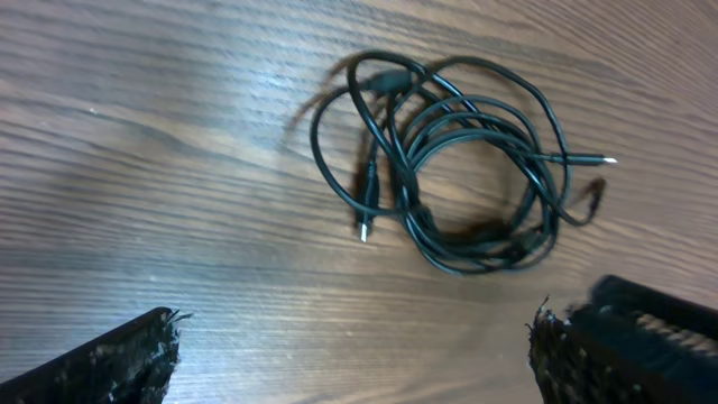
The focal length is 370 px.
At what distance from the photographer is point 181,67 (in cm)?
17.7

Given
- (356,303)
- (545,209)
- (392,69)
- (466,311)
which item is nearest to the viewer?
(392,69)

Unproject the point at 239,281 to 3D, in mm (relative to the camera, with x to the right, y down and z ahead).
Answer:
(-71, 46, 213)

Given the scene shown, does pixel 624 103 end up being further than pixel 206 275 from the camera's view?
Yes

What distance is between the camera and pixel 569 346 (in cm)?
7.9

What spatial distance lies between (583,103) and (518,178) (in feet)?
0.283

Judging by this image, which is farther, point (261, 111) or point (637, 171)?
point (637, 171)

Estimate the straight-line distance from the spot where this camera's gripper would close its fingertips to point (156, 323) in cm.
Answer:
4.9

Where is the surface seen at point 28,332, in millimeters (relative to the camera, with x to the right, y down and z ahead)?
(-161, 63, 176)

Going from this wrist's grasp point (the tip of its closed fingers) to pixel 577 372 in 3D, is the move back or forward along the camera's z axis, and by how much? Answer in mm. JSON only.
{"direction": "back", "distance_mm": 18}

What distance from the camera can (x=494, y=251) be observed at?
0.913 ft

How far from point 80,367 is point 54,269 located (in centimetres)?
14.8

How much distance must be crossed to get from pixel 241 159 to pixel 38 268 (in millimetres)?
107

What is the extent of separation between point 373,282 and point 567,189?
18.2 cm

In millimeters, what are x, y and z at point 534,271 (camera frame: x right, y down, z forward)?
(152, 60, 317)

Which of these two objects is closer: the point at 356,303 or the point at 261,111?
the point at 261,111

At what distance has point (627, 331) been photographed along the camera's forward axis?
0.422 feet

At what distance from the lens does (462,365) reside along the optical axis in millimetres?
307

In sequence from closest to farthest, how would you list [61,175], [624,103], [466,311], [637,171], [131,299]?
[61,175] < [131,299] < [466,311] < [624,103] < [637,171]

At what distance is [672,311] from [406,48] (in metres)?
0.198

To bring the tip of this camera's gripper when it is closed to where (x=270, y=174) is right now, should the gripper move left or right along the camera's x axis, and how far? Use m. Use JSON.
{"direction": "left", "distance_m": 0.049}

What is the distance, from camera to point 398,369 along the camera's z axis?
0.278m

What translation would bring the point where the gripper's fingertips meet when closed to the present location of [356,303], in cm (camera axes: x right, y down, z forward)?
(-0.2, 3.5, 15.4)

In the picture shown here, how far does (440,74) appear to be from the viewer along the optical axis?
0.235 m

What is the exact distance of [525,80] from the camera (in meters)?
0.264

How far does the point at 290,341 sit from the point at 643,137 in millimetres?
359

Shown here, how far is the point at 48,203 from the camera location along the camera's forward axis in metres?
0.167
